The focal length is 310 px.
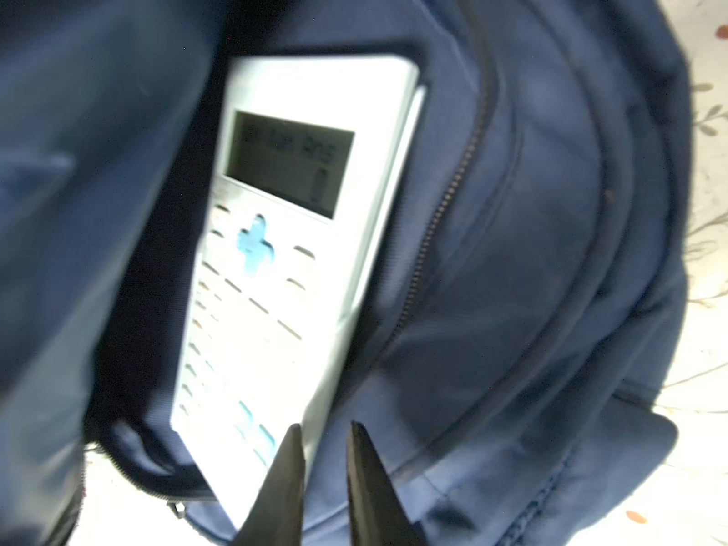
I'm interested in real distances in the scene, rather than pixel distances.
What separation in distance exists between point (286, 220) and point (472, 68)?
0.227ft

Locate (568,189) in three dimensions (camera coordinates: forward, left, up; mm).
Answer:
(93, -56, 22)

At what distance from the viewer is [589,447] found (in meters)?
0.13

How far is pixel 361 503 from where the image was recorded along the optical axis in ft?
0.23

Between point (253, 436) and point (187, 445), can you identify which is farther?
point (187, 445)

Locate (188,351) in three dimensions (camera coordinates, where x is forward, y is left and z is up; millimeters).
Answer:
(150, 91, -38)

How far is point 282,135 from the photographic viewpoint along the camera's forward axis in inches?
3.97

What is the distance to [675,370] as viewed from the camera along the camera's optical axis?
15.4 cm

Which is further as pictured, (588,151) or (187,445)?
(187,445)

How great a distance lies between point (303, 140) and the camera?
97mm

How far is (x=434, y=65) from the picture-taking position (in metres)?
0.09

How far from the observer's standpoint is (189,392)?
0.498ft

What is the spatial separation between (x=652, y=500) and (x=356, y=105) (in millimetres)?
204

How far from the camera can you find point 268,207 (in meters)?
0.11

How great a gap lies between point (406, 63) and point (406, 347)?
91mm

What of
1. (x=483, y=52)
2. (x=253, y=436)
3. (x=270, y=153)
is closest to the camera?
(x=483, y=52)

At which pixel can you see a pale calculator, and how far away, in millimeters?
(284, 237), 107 millimeters

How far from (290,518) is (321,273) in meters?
0.06
